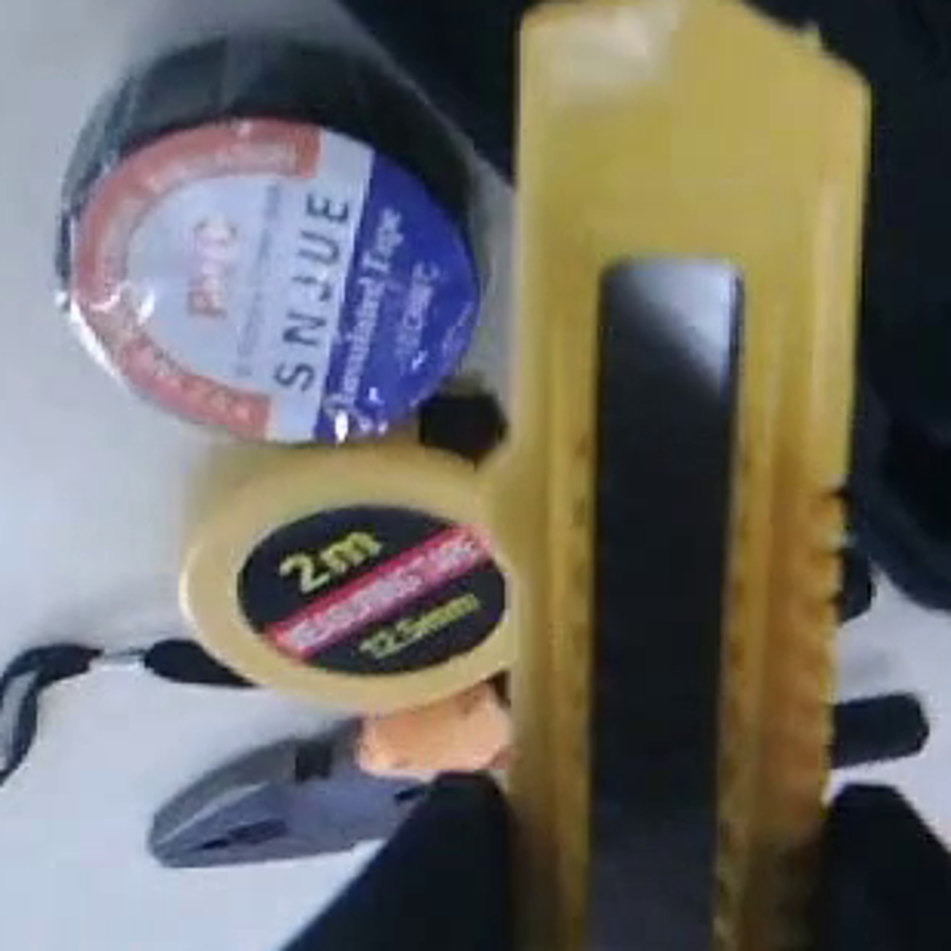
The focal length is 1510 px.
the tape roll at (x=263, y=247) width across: 2.0 inches
